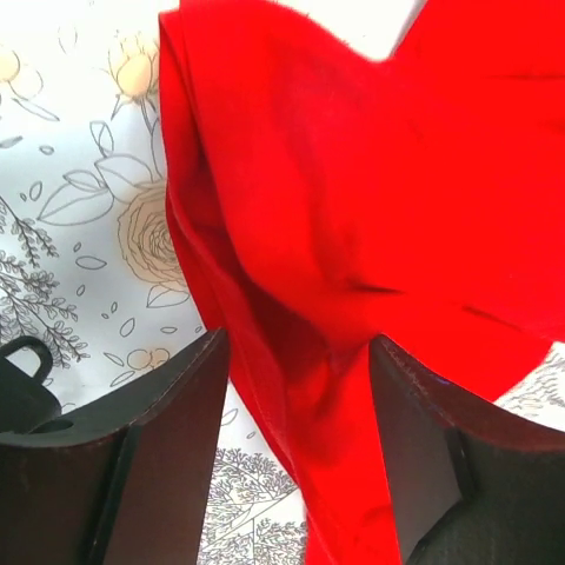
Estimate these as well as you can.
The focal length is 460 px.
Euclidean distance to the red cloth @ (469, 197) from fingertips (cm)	7.7
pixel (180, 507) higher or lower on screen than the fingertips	lower
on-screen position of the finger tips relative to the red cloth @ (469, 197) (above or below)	below
